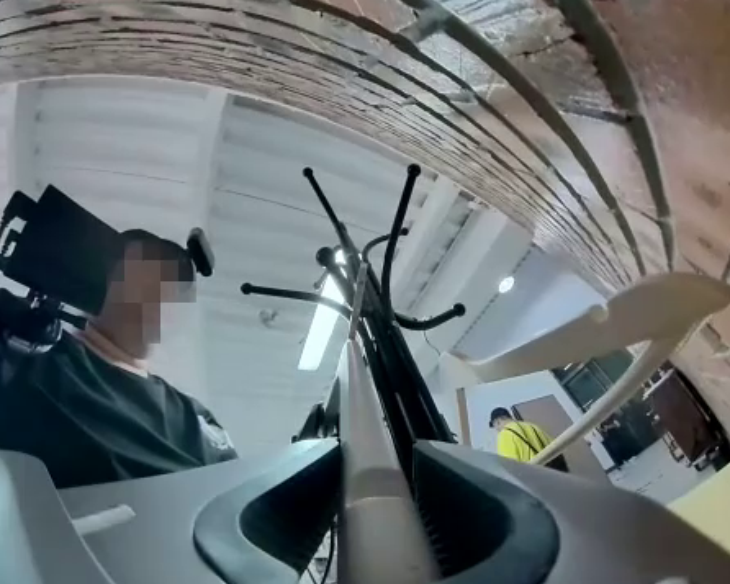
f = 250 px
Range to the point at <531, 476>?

0.05 metres

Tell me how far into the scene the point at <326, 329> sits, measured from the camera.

1.81 metres

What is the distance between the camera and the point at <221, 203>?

1.54 metres

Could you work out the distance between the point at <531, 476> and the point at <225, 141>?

1.87 metres

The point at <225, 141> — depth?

1.33 metres

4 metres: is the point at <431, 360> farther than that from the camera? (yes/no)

no

